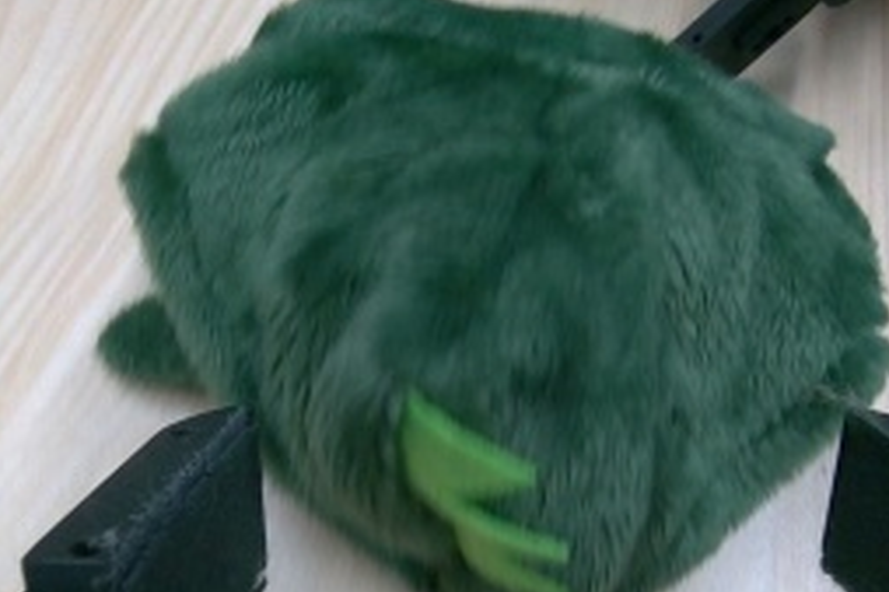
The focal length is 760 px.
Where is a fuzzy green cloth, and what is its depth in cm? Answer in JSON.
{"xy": [509, 236], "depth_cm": 11.9}
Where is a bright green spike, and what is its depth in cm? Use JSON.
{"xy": [467, 471], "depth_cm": 11.6}
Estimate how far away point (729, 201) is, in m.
0.128
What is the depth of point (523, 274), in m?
0.118
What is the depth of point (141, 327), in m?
0.177
